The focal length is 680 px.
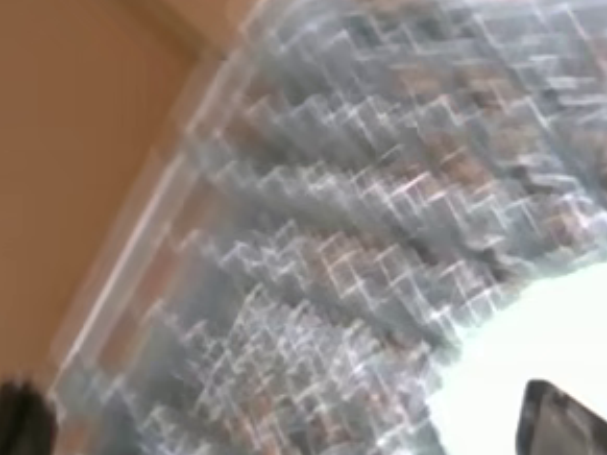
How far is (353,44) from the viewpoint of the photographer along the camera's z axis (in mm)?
494

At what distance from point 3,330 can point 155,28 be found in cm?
33.0

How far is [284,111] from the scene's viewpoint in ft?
1.678

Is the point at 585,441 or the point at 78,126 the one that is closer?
the point at 585,441

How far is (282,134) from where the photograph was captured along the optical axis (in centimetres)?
50.3

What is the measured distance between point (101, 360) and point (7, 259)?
0.188 m

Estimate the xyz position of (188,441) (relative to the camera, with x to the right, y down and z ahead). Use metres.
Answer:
(-0.074, 0.137, 0.447)

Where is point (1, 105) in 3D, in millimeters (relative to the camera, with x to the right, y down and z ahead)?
(-273, -110, 594)

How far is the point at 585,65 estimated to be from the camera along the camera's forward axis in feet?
1.242

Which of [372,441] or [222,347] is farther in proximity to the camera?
[222,347]

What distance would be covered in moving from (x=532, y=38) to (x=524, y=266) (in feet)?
0.458

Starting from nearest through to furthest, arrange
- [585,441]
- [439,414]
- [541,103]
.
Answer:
[585,441] → [439,414] → [541,103]

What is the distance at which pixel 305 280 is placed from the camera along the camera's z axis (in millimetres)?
445

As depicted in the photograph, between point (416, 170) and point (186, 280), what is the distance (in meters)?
0.192

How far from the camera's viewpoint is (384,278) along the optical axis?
16.09 inches

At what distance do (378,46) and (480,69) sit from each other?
87 mm

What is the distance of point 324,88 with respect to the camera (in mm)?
498

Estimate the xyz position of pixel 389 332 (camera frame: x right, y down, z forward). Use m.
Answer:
(0.048, 0.059, 0.394)

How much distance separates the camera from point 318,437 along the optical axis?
0.393 metres

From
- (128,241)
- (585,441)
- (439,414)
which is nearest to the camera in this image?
(585,441)

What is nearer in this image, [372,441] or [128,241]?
[372,441]

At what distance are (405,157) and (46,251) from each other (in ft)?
1.207

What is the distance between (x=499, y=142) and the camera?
0.397 m
